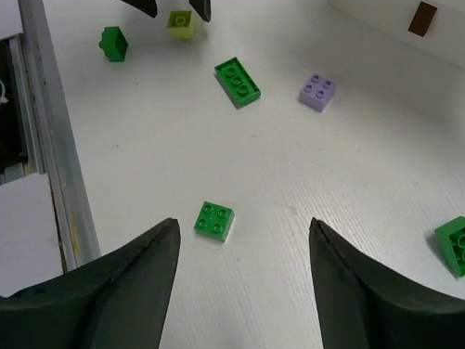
In the real world, how wide is the light purple brick at pixel 317,91 (inches)? Return JSON. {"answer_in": 1.4}
How much is the width of the chunkier dark green brick at pixel 237,82 (inches)? Return JSON. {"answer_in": 1.4}
whats closer to the camera the chunkier dark green brick at pixel 237,82 or the small green brick at pixel 458,237
Return JSON. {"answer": "small green brick"}
